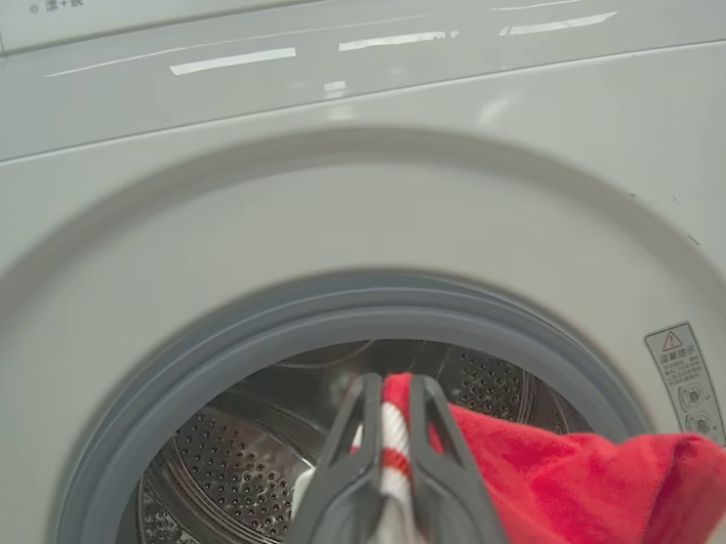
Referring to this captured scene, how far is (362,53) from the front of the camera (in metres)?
0.197

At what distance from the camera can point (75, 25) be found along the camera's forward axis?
0.187m

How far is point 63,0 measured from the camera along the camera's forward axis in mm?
186

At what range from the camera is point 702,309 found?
234 millimetres

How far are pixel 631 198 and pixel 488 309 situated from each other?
7.8 cm

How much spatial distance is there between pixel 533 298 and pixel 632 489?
0.482ft

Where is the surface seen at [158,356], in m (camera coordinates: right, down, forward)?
(-0.087, 0.037, 0.218)

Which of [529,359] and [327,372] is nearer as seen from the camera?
[529,359]

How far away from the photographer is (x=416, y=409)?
3.47 inches

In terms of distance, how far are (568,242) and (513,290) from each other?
1.30 inches

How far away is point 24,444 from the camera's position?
0.705ft

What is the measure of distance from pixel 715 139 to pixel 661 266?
0.195 ft

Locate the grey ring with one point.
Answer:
(139, 423)

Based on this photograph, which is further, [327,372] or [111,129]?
[327,372]

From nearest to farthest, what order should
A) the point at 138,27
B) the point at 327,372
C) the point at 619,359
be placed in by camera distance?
the point at 138,27 → the point at 619,359 → the point at 327,372

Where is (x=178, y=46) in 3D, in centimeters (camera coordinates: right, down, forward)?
(-6.8, -8.3, 19.2)

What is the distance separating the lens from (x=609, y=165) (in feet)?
0.687

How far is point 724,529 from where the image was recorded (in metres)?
0.086
